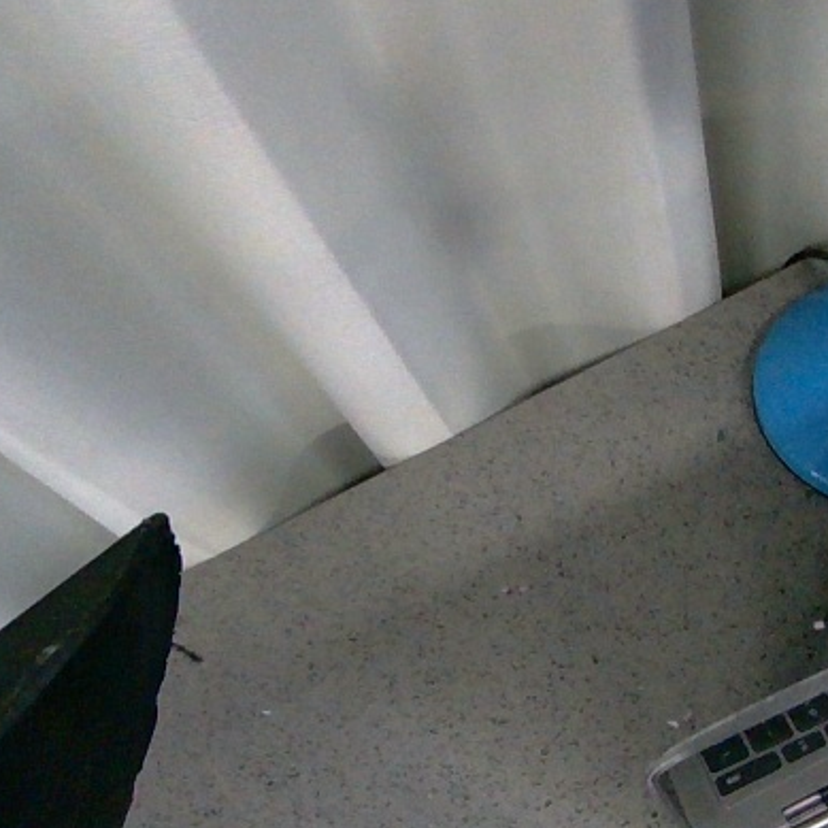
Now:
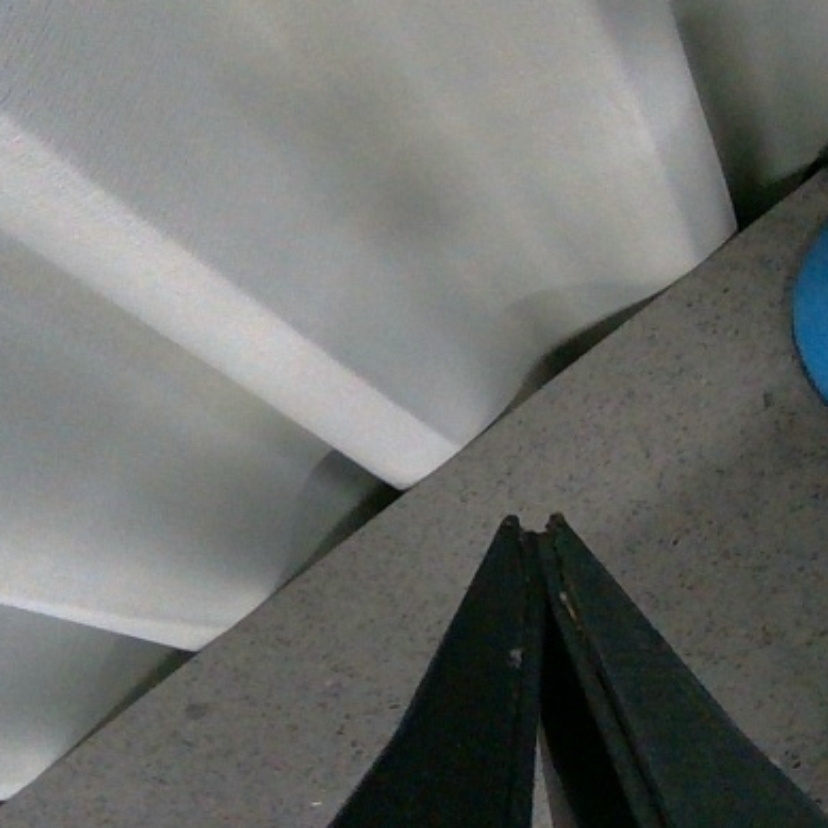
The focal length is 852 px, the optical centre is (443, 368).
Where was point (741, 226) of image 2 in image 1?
[725, 296]
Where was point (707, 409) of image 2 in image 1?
[670, 435]
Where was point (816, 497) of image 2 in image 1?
[747, 517]
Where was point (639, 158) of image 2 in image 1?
[652, 212]
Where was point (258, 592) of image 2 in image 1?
[249, 528]
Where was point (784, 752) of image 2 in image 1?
[684, 715]
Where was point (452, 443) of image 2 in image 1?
[447, 429]
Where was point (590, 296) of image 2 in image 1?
[587, 333]
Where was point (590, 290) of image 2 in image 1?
[588, 327]
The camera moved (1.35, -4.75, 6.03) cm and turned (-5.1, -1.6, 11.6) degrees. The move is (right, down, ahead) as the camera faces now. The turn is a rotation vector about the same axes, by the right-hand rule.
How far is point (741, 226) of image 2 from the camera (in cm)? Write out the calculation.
Same point in image 1: (725, 296)
Lens distortion: small
Without the rotation = (725, 296) rotated by (5.1, 1.6, -11.6) degrees = (727, 159)
Shift in y = 159 - 226 = -67 px
Pixels from centre = 159 - 368 = -209 px
Depth = (focal length * move down - pixels from centre * move ahead) / shift = (852 * (-4.75) - (-209) * 6.03) / (-67) = (-4047 - (-1260.27)) / (-67) = -2786.73 / (-67) = 41.6 cm
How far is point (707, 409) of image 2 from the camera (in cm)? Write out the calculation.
Same point in image 1: (670, 435)
Lens distortion: small
Without the rotation = (670, 435) rotated by (5.1, 1.6, -11.6) degrees = (697, 310)
Shift in y = 310 - 409 = -99 px
Pixels from centre = 310 - 368 = -58 px
Depth = (focal length * move down - pixels from centre * move ahead) / shift = (852 * (-4.75) - (-58) * 6.03) / (-99) = (-4047 - (-349.74)) / (-99) = -3697.26 / (-99) = 37.3 cm
